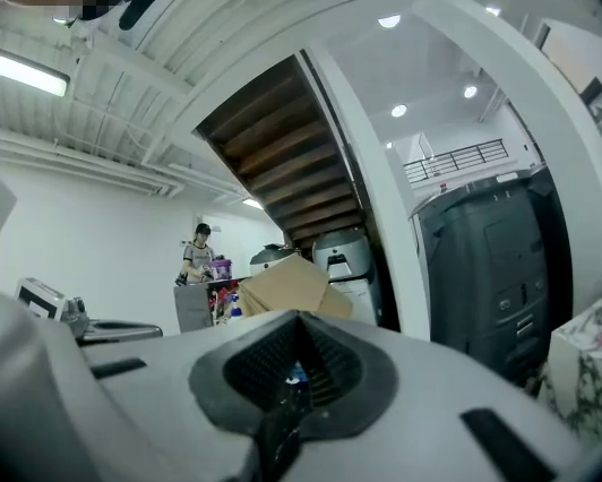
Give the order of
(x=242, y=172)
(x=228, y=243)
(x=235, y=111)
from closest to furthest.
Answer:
(x=235, y=111), (x=242, y=172), (x=228, y=243)

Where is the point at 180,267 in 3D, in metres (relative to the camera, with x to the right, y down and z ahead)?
(-1.866, 0.438, 2.341)

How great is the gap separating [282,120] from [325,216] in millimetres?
1368

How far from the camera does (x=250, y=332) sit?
82mm

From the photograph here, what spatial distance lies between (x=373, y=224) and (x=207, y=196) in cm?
291.6

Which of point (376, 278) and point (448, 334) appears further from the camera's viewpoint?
point (376, 278)

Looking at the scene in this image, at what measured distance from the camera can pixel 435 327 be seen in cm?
65.0

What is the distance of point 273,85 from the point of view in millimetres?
1160

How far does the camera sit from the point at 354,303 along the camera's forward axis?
996 mm

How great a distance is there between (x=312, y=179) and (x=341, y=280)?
4.003 ft

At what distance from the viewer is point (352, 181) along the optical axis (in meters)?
1.860

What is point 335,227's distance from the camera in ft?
8.208

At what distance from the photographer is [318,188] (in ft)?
6.823

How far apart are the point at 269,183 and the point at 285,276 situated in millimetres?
1599

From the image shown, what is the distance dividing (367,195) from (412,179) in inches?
179.84

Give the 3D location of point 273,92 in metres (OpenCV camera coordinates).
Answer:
(-0.254, -1.317, 1.191)

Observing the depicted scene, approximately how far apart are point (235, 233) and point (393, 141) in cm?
601.7

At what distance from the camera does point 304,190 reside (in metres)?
2.077

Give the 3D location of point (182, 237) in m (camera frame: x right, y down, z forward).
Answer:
(-1.898, -0.038, 2.437)

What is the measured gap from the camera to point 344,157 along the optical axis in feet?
5.457

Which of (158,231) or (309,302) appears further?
(158,231)

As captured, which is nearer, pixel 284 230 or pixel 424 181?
pixel 284 230

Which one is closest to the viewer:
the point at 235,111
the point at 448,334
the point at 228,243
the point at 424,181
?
the point at 448,334
